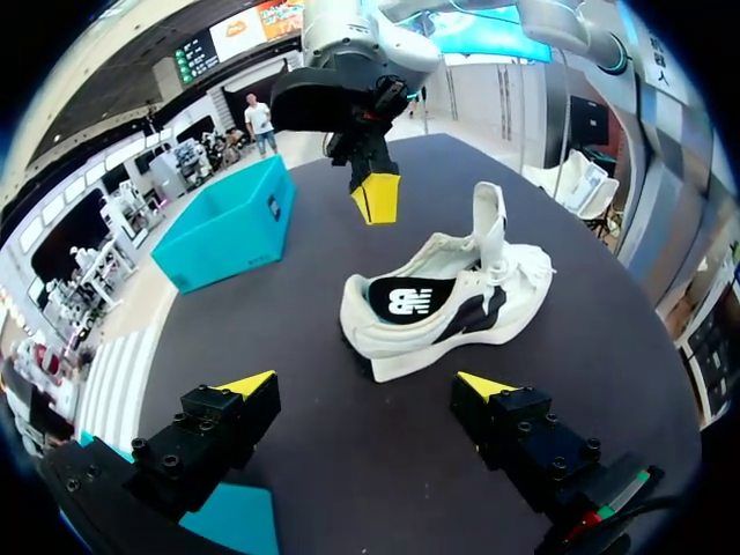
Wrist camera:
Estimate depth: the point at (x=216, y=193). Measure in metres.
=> 0.660
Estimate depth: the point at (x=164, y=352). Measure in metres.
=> 0.366
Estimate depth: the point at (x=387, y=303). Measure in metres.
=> 0.237
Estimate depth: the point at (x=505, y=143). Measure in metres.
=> 2.811
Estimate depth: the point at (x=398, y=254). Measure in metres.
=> 0.409
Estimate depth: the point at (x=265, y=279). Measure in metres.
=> 0.444
